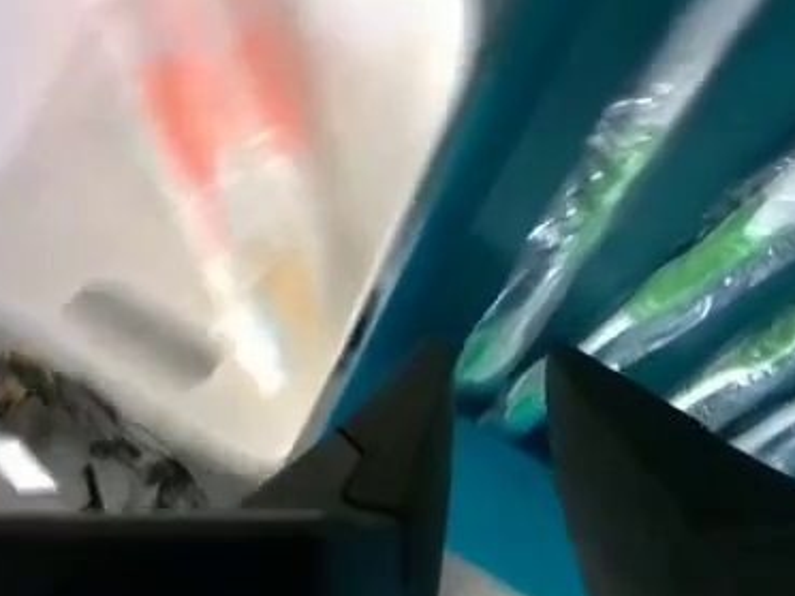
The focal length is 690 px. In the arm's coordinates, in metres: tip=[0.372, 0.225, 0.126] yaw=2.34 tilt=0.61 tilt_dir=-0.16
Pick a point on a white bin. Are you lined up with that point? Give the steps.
White bin: pixel (219, 114)
Going straight down, the gripper lands at: (662, 109)
Offset right in the image ≈ -0.116 m
Offset up in the image ≈ -0.013 m
Image right, in the arm's axes = (cos(yaw), sin(yaw)) = (cos(2.34), sin(2.34)) = (-0.696, 0.718)
Image up, in the arm's axes = (-sin(yaw), cos(yaw)) = (-0.718, -0.696)
Move = offset right · image right + offset up · image up = -0.116 · (-0.696, 0.718) + (-0.013) · (-0.718, -0.696) = (0.090, -0.074) m
New position = tip + move = (0.372, 0.225) + (0.090, -0.074) = (0.462, 0.151) m
Length of the move = √(0.090² + (-0.074)²) = 0.117 m
Lined up (within 0.02 m)? 0.117 ≥ 0.02, so no
